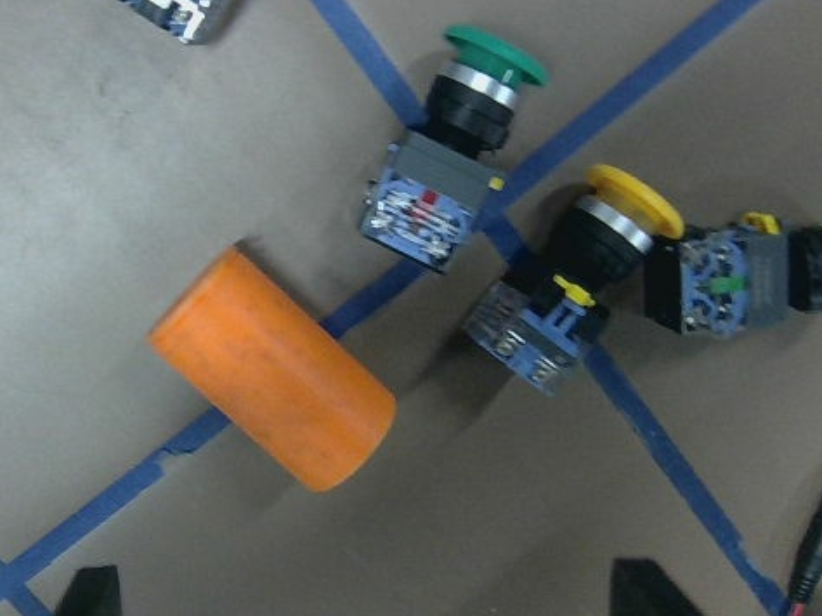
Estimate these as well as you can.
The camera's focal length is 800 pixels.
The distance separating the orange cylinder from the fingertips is 11.3cm.
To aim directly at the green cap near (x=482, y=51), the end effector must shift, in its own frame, up.
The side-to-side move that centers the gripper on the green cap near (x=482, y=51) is 4.7cm right.
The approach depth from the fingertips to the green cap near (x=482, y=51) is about 11.5cm.
